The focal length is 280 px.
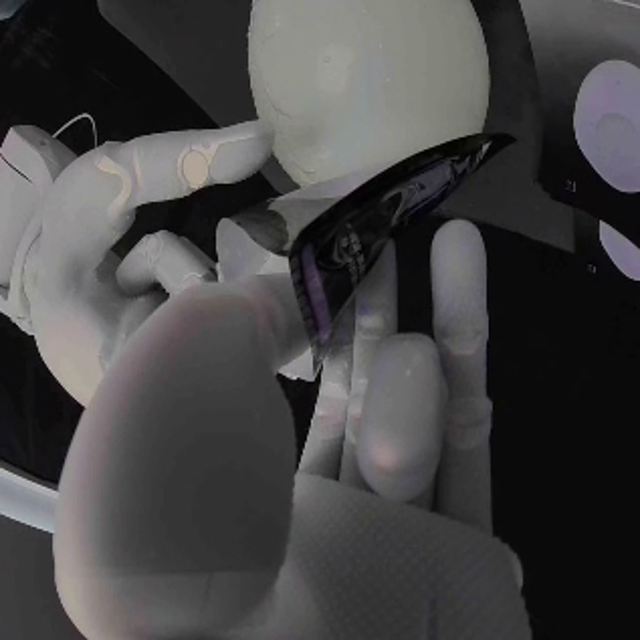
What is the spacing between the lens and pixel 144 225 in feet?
2.87

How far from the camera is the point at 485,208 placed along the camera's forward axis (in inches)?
11.49

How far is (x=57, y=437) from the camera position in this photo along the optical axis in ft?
2.75

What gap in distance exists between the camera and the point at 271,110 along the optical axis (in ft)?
0.47

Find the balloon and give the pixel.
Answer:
[362,47]
